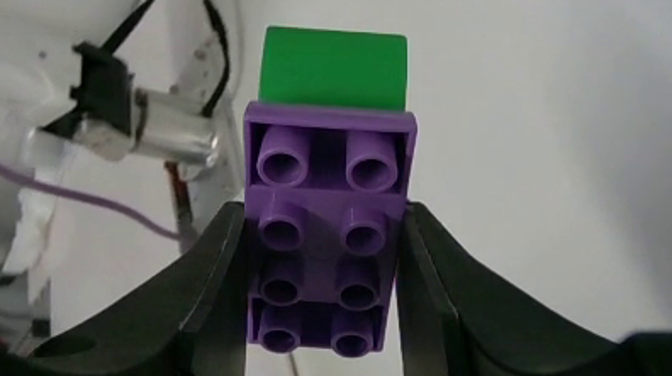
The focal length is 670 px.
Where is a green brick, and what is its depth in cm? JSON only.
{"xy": [313, 66], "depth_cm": 13.9}
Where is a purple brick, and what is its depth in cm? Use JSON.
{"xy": [328, 168], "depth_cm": 13.0}
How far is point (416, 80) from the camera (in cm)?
47.0
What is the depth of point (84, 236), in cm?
92.0
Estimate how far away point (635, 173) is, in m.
0.33
